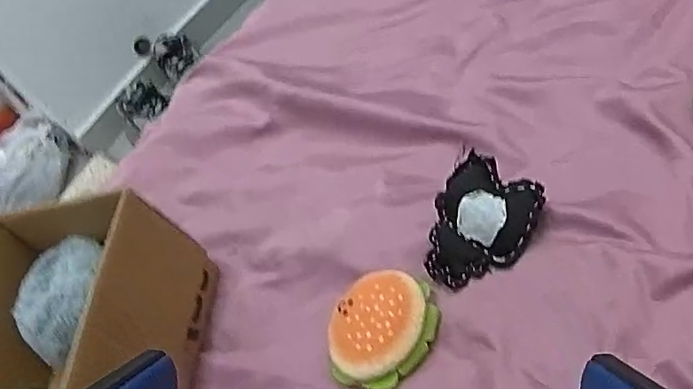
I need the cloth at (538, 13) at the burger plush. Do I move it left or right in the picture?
left
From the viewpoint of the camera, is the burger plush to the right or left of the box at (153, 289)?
right
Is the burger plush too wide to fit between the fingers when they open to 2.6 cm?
yes
